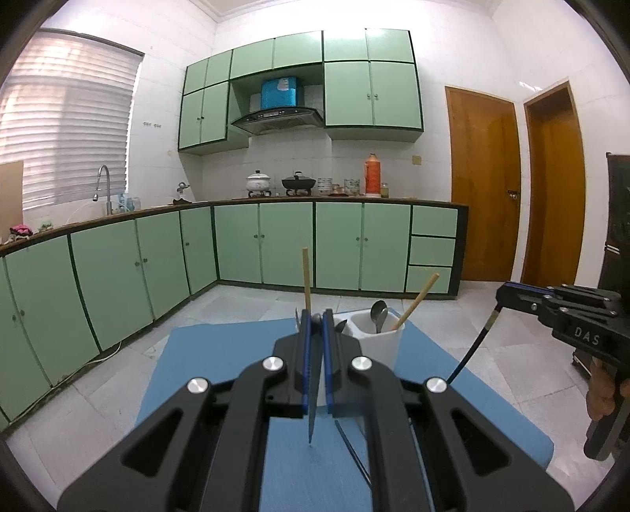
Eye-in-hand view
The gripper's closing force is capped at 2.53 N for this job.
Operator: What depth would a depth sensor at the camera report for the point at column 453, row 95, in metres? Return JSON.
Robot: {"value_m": 1.8}
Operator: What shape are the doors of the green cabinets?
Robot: The cabinet doors are rectangular.
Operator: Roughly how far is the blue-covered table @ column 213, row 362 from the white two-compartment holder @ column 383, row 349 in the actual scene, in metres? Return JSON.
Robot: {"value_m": 0.3}
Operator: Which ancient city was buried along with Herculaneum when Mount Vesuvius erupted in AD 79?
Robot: Pompeii
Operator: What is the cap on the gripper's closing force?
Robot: The gripper's closing force is capped at 2.53 N.
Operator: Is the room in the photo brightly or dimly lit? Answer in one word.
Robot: Brightly
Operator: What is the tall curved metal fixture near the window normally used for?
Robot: Supplying water at a sink
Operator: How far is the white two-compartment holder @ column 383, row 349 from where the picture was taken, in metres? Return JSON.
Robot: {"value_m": 0.3}
